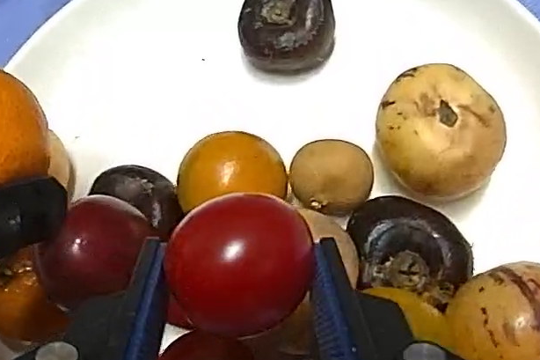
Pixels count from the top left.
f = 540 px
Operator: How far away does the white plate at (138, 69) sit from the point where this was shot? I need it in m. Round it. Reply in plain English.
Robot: In camera coordinates, the white plate at (138, 69) has a depth of 0.25m.
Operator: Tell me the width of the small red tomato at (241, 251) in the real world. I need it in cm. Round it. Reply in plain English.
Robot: Edge to edge, the small red tomato at (241, 251) spans 3cm.
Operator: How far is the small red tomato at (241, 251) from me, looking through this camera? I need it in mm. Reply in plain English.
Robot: Measured from the camera, the small red tomato at (241, 251) is 105mm away.
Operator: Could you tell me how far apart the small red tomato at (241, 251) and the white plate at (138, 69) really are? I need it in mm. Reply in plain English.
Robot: The straight-line distance between the small red tomato at (241, 251) and the white plate at (138, 69) is 158mm.
